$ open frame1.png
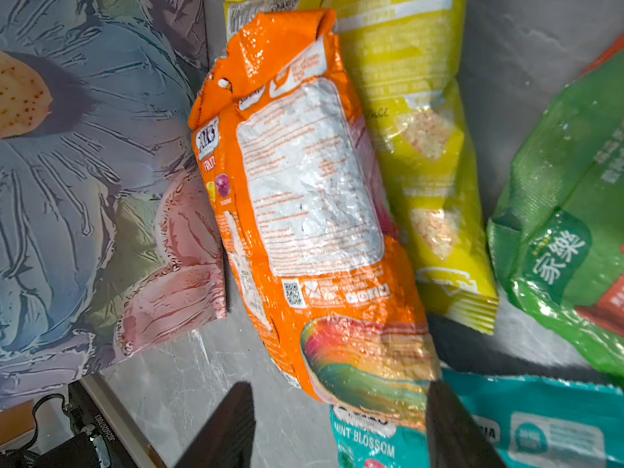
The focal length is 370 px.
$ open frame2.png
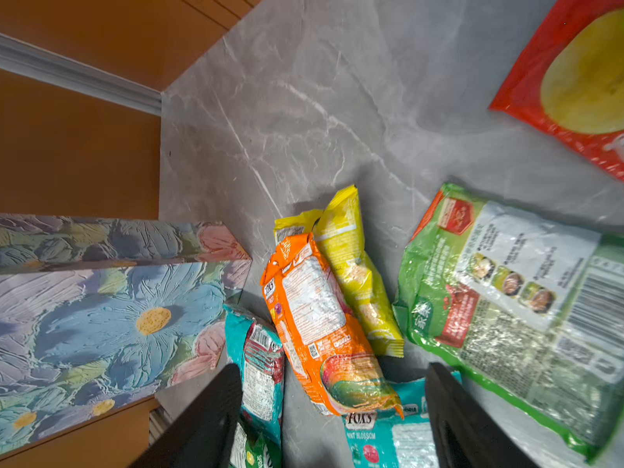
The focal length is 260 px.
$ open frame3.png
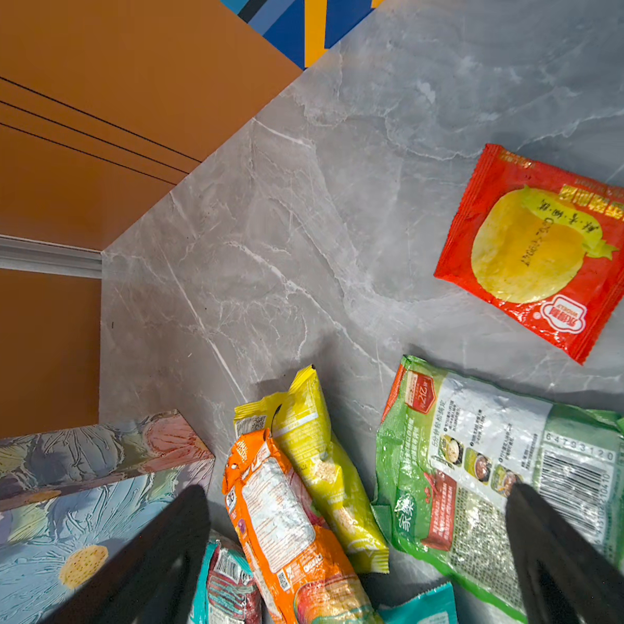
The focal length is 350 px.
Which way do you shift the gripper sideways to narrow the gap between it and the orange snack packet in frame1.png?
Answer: Left
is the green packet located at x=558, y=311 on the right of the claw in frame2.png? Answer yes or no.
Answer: Yes
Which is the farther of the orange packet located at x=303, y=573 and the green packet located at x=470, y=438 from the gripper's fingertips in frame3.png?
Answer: The orange packet
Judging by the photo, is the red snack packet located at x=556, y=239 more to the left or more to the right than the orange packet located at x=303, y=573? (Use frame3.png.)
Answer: Right
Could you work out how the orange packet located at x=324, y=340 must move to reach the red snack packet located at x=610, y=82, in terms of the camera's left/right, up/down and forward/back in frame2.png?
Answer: 16.1 cm to the right; 16.5 cm up; 8.2 cm back
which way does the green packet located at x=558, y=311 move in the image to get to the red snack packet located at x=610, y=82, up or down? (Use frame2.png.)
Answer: Up
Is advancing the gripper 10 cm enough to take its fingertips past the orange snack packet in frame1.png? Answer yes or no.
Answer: Yes
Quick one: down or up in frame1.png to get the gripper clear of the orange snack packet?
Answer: Down
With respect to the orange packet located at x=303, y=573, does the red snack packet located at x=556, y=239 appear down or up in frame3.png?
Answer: Up
